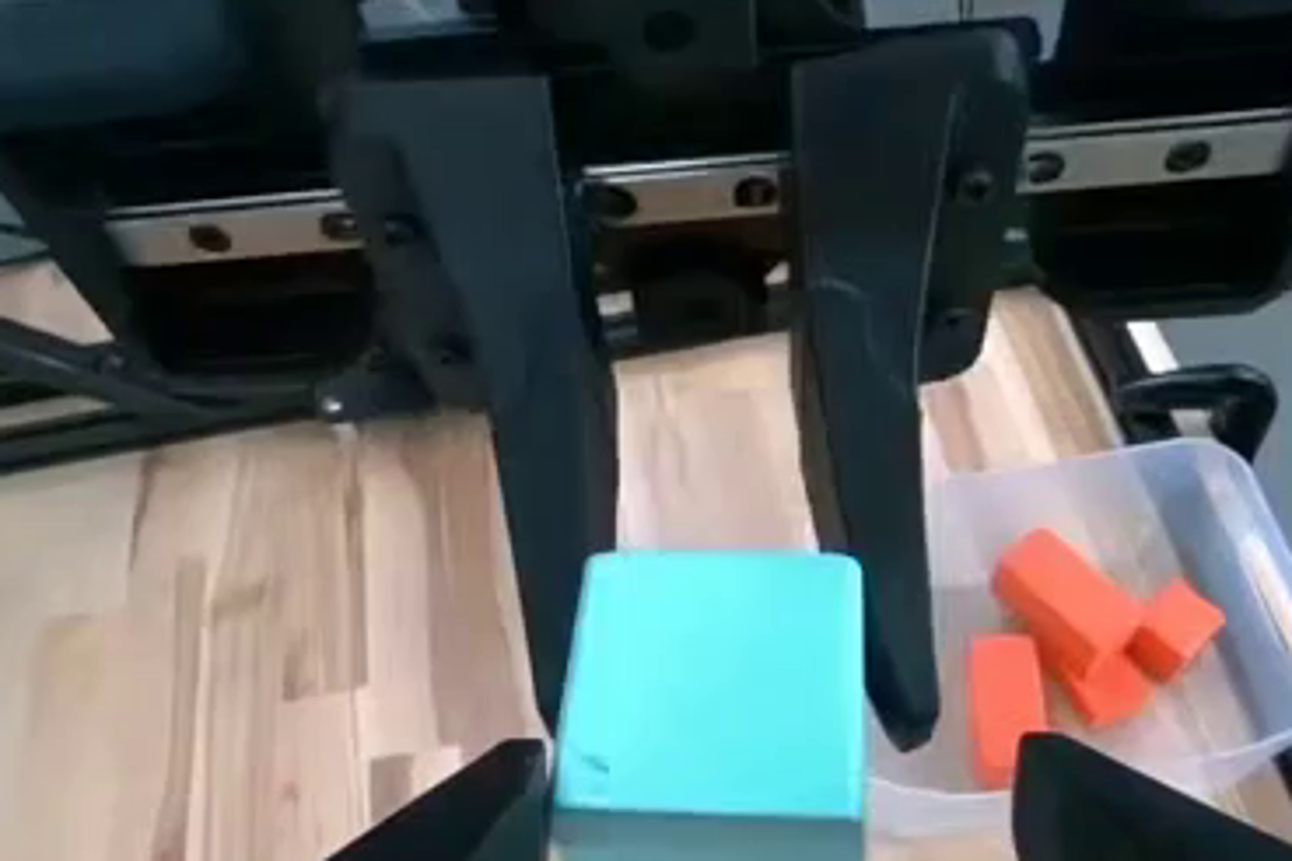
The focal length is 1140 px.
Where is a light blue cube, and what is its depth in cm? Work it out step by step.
Pixel: (712, 778)
Edge pixels: (558, 742), (866, 742)
Span in the image = 866 - 558 = 308 px
Actual span ≈ 3.0 cm
Distance from the camera = focal length * actual span / span in the image = 1140 * 3.0 / 308 = 11.1 cm
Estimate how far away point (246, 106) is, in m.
0.160
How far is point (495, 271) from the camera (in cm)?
15.0
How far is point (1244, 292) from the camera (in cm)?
18.4
